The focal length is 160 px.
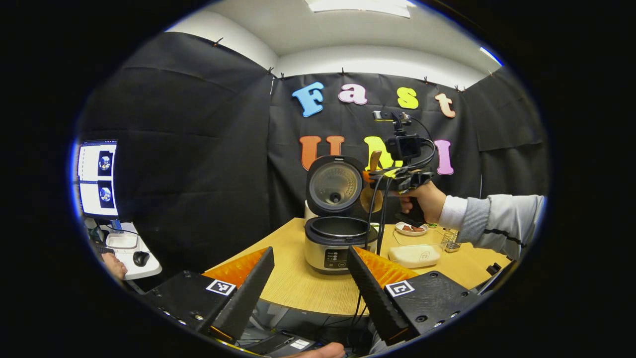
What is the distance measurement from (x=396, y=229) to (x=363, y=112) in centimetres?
92.1

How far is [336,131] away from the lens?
1053 mm

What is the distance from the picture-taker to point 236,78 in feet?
2.46

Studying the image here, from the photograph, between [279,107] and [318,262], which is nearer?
[318,262]

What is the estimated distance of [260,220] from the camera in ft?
3.40

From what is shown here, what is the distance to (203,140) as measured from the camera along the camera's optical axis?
0.66 m

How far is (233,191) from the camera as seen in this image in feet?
2.79

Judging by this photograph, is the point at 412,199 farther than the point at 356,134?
No

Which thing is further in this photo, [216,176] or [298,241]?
[216,176]

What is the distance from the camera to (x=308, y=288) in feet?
1.04

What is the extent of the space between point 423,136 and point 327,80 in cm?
90.4

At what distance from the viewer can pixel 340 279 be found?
1.186 feet

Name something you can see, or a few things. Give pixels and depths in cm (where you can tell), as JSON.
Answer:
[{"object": "rice cooker", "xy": [337, 233]}, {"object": "counter", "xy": [298, 283], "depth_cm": 33.8}]

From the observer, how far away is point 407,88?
936 mm

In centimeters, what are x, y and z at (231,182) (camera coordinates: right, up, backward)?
(-50.1, -0.8, -83.9)

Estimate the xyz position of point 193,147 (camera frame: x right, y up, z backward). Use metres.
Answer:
(-0.627, 0.190, -0.605)

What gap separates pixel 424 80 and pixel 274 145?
1491 mm

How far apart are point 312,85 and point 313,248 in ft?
4.20
